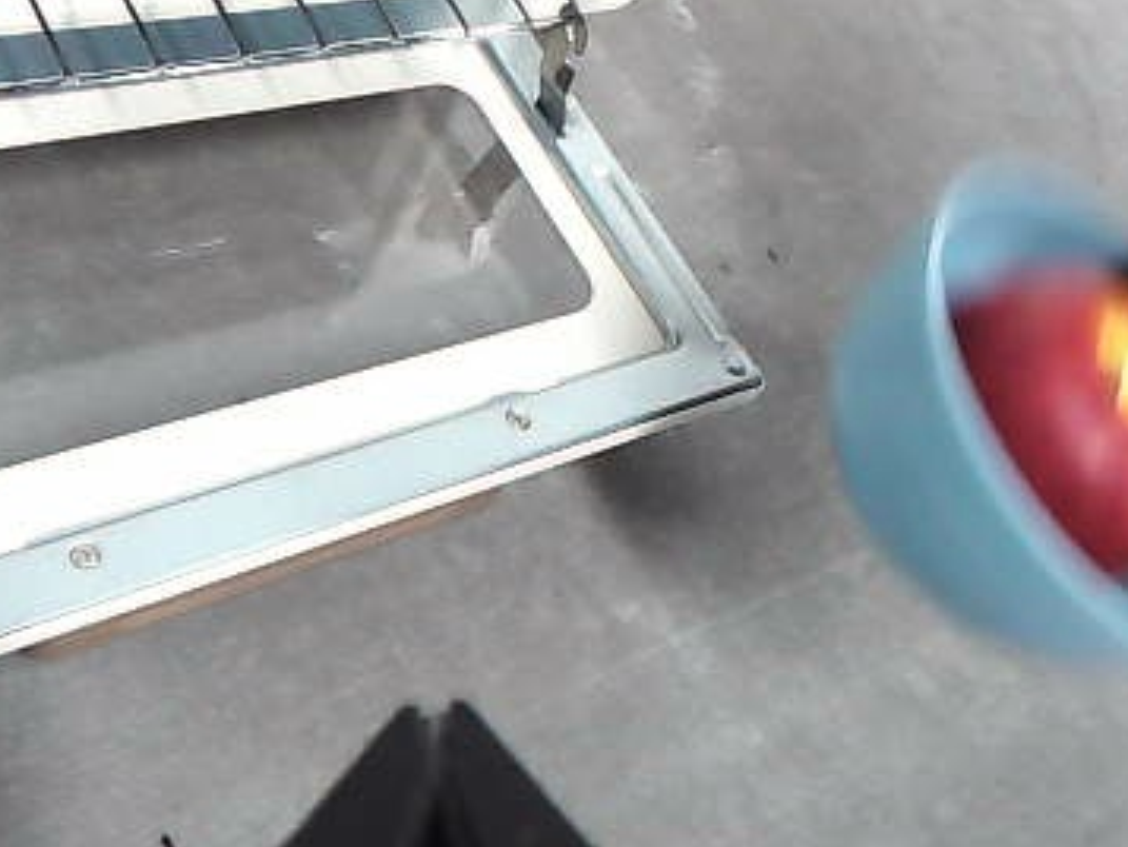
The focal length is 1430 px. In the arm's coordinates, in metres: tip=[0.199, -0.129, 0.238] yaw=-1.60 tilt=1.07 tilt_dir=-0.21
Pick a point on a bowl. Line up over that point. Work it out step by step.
Bowl: pixel (917, 456)
Spot straight below the gripper: below the image
Error right in the image ≈ 0.150 m
Error up in the image ≈ 0.141 m
Image right, in the arm's axes = (cos(yaw), sin(yaw)) = (cos(-1.60), sin(-1.60)) = (-0.029, -1.000)
Image up, in the arm's axes = (-sin(yaw), cos(yaw)) = (1.000, -0.029)
Move = error right * image right + error up * image up = 0.150 * (-0.029, -1.000) + 0.141 * (1.000, -0.029) = (0.137, -0.154) m
Target = tip + move = (0.199, -0.129) + (0.137, -0.154) = (0.336, -0.283) m
Length of the move = sqrt(0.137^2 + (-0.154)^2) = 0.206 m
Lined up to begin with (within 0.02 m)? 0.206 >= 0.02, so no
